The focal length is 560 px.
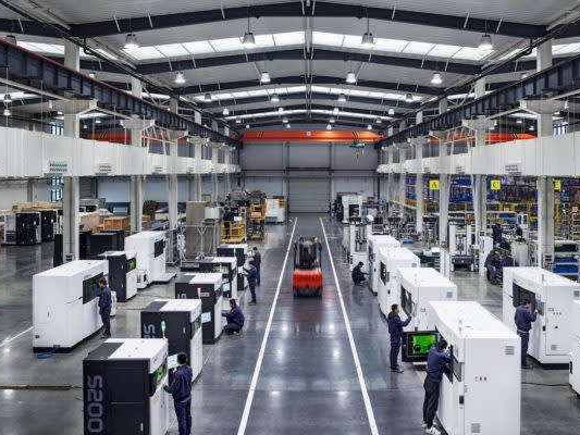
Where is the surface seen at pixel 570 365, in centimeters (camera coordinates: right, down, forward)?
(549, 291, 1078)

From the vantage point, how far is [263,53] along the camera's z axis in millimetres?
23484

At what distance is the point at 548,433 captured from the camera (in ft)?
29.5

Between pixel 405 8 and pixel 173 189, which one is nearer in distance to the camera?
pixel 405 8

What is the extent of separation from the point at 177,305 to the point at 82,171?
6.78 metres

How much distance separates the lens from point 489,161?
19.8m

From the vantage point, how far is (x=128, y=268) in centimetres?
1934

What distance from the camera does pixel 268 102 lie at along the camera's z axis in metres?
37.3

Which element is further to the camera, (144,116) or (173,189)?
(173,189)

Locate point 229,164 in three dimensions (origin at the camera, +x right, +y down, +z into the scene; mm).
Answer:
(-4963, -4316, 46142)

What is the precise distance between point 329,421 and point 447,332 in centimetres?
257

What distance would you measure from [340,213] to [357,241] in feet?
66.9

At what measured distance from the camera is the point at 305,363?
41.6 feet

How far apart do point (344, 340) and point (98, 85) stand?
1132 cm

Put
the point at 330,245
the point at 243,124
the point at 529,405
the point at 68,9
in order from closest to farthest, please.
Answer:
1. the point at 529,405
2. the point at 68,9
3. the point at 330,245
4. the point at 243,124

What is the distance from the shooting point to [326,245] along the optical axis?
3334cm

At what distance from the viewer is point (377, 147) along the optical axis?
5315cm

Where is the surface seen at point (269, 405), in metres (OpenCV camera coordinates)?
(-0.38, 3.44, 10.33)

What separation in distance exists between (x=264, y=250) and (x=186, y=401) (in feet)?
75.4

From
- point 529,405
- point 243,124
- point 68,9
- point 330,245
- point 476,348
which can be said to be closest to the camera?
point 476,348

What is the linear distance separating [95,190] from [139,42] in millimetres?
36212

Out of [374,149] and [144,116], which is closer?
[144,116]

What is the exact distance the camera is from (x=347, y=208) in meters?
43.8
